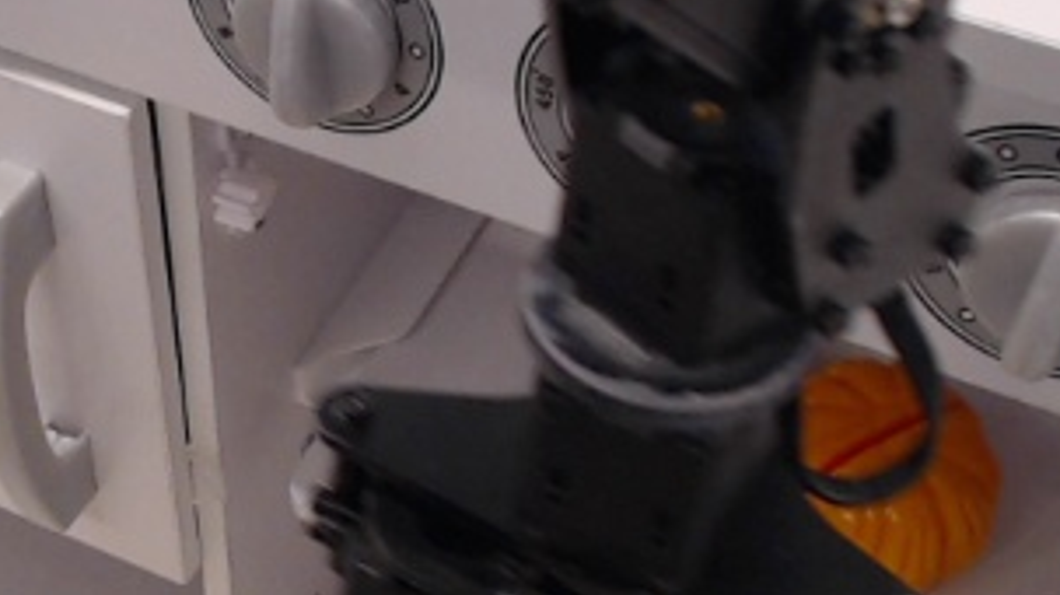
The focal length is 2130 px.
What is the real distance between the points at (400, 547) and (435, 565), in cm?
0.7
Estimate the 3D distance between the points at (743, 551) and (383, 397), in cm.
6.1
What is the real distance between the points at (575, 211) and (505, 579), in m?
0.08
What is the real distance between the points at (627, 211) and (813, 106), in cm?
3.9
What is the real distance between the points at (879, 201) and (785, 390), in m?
0.03
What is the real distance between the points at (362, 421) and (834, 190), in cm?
10.3
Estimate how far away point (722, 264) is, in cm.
26.5
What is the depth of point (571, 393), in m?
0.28
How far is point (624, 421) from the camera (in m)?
0.28
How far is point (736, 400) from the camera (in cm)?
27.9
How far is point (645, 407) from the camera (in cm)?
27.9
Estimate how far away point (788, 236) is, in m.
0.26
